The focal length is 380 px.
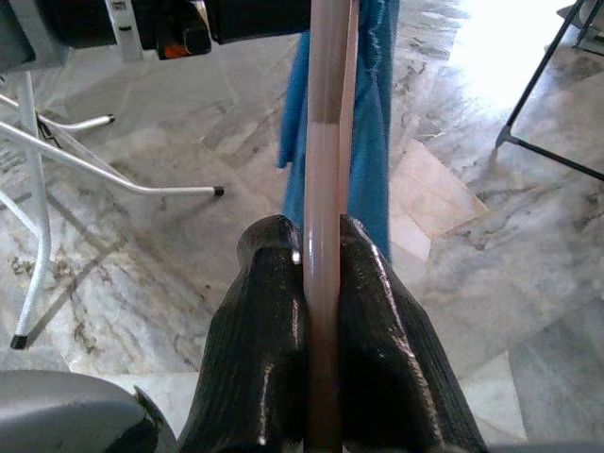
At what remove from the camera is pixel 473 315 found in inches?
34.18

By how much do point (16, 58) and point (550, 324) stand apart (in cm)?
101.3

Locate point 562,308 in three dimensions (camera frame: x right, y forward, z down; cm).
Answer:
(59.9, 87.0, 19.5)

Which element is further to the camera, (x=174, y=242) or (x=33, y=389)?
(x=174, y=242)

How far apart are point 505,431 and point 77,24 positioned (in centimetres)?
90.1

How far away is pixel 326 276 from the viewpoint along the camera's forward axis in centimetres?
6.5

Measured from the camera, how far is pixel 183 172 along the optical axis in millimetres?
1164

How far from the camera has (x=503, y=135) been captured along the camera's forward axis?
1153 millimetres

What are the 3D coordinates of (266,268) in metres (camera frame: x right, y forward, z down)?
(-0.006, 0.066, 0.008)

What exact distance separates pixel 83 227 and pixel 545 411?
3.917 ft

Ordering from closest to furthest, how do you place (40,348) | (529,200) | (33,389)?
(33,389) < (40,348) < (529,200)

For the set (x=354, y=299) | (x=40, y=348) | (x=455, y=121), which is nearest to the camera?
(x=354, y=299)

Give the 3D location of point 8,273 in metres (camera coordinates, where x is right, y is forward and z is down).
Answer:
(-0.776, 0.999, 0.132)

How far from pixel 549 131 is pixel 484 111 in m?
0.206

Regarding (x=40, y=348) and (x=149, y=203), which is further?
(x=149, y=203)

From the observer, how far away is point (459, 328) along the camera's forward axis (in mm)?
853

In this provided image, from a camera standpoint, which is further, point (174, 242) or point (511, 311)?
point (174, 242)

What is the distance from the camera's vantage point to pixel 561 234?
3.215ft

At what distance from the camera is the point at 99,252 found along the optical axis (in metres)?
1.009

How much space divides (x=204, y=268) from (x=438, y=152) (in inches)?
30.50

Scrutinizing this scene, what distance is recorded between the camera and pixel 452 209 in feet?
3.419

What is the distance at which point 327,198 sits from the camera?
0.233ft

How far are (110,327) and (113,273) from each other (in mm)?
147
